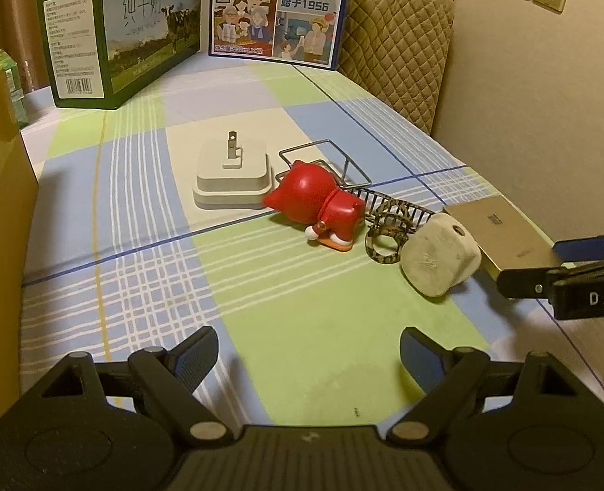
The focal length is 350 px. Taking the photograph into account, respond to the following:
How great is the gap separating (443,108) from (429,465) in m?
1.014

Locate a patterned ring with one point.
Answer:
(386, 236)

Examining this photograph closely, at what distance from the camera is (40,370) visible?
0.515 feet

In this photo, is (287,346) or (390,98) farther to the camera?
(390,98)

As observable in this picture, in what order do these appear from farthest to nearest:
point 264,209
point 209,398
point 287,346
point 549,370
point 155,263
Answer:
1. point 264,209
2. point 155,263
3. point 287,346
4. point 209,398
5. point 549,370

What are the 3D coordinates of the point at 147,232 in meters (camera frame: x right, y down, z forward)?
(-0.117, -0.010, 0.245)

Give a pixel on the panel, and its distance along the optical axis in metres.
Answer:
(495, 226), 0.237 metres

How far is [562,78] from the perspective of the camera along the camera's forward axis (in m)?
0.536

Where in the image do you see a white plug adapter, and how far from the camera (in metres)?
[232, 177], 0.255 metres

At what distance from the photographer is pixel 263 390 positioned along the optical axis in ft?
0.573

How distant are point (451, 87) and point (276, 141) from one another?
0.732 m

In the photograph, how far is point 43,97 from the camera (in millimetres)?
409

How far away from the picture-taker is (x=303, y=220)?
251 mm

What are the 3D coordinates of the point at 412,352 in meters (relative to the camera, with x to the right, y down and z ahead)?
(0.042, 0.041, 0.123)

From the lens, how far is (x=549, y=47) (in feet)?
1.748

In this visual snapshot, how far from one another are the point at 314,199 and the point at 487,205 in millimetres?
145

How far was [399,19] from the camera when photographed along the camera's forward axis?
24.22 inches

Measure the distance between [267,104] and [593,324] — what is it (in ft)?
1.411

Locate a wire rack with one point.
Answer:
(328, 162)

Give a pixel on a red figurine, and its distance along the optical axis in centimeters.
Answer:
[314,203], 24.3 centimeters

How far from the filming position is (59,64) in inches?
13.00

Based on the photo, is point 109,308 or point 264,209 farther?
point 264,209
